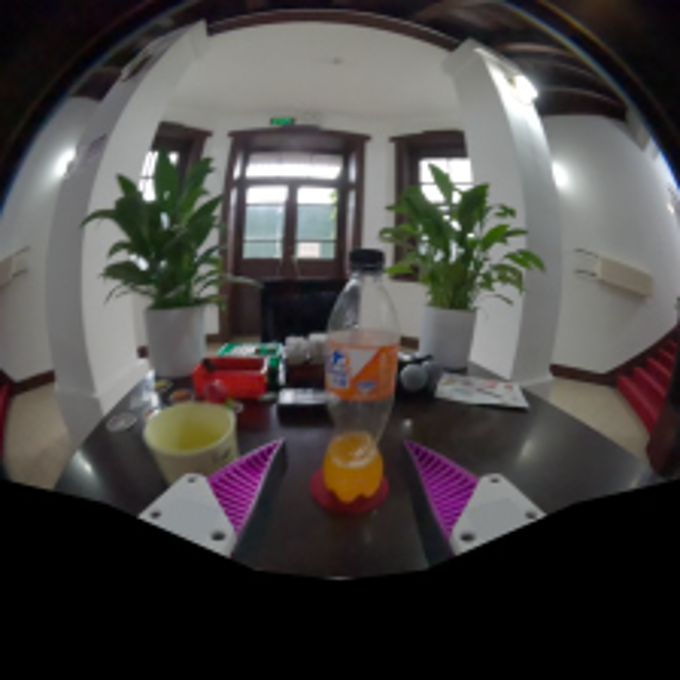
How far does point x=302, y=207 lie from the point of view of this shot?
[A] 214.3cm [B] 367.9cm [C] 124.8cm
B
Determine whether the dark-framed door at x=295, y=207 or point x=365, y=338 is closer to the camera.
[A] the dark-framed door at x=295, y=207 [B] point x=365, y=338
B
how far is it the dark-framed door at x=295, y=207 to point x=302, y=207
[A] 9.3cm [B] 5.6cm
A
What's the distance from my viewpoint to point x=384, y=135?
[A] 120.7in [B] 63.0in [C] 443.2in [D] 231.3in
A
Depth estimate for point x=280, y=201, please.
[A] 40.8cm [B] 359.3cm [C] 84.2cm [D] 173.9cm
B
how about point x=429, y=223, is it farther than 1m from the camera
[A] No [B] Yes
A
